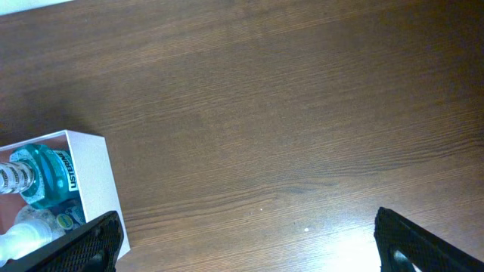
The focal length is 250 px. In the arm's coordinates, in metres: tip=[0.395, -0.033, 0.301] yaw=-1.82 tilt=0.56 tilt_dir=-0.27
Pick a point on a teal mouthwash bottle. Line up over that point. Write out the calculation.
Teal mouthwash bottle: pixel (38, 176)
Where the gripper would land: (238, 181)
Offset right in the image ≈ -0.229 m
Offset up in the image ≈ 0.011 m
Image right, in the arm's axes = (cos(yaw), sin(yaw)) = (cos(-1.82), sin(-1.82)) = (-0.247, -0.969)
Image up, in the arm's axes = (-sin(yaw), cos(yaw)) = (0.969, -0.247)
Move = offset right * image right + offset up * image up = -0.229 * (-0.247, -0.969) + 0.011 * (0.969, -0.247) = (0.067, 0.219) m
Target = tip + move = (0.395, -0.033) + (0.067, 0.219) = (0.462, 0.186) m
Length of the move = sqrt(0.067^2 + 0.219^2) = 0.229 m
Lined up before the move (within 0.02 m)? 0.229 >= 0.02, so no
